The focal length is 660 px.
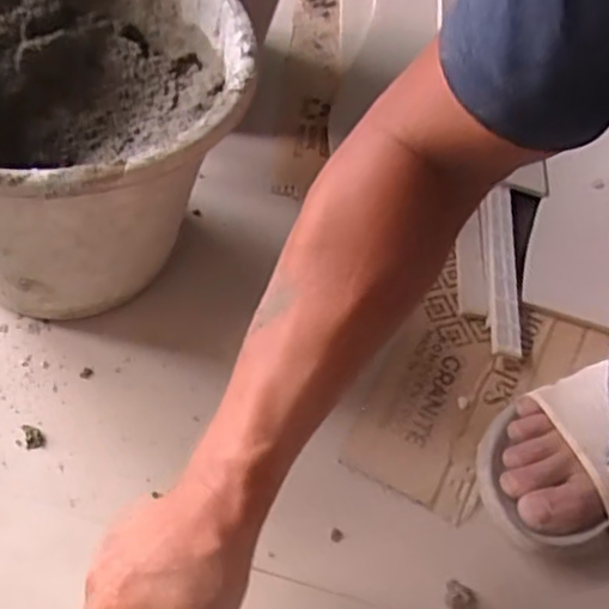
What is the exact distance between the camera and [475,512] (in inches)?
20.06

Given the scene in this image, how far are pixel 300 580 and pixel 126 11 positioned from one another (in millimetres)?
440

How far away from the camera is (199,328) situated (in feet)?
1.828

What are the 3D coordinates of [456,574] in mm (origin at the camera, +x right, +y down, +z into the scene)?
(97, 188, 479)

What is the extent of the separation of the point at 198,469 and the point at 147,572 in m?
0.059

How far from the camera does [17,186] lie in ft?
1.169

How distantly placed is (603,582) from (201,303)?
1.153ft

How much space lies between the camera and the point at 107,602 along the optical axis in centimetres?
28.8

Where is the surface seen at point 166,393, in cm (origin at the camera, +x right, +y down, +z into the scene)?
(-11.3, 7.1, 51.8)

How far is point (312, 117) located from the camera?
717 millimetres

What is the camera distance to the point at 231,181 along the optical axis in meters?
0.644

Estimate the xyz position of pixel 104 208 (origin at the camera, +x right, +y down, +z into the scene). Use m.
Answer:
(-0.131, -0.062, 0.419)

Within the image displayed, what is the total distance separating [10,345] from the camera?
50.9cm

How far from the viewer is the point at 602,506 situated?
1.644ft

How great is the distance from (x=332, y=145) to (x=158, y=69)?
223 millimetres

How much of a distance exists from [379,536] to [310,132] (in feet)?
1.304

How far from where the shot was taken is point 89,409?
1.609ft
